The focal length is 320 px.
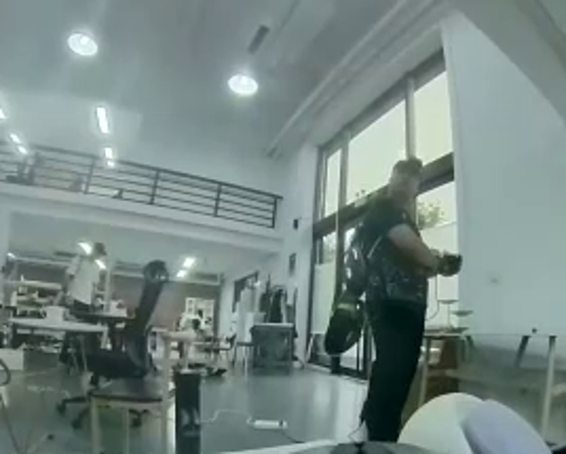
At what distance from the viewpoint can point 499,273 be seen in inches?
86.10

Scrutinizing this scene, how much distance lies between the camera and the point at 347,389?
3342 mm

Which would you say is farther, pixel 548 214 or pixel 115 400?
pixel 548 214

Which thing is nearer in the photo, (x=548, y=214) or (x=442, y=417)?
(x=442, y=417)

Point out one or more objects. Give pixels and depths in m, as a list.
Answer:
- soap (484,440): 0.129 m

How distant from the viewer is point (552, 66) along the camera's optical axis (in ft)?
5.206

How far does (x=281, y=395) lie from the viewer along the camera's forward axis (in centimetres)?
298.1

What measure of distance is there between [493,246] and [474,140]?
3.580ft

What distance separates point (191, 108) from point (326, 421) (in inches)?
243.20

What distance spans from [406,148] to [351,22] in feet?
6.836

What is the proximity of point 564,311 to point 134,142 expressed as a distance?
6.923 metres

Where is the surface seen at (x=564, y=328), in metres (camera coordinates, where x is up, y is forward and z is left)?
(-0.629, 1.580, -1.922)

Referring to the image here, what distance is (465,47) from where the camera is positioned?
9.941ft

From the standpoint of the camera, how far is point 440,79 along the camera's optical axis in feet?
12.576

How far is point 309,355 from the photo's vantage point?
521.9 cm

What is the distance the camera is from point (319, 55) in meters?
5.111

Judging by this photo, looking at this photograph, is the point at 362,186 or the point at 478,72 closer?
the point at 478,72

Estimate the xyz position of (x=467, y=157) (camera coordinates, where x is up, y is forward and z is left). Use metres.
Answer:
(0.737, 2.768, -1.731)
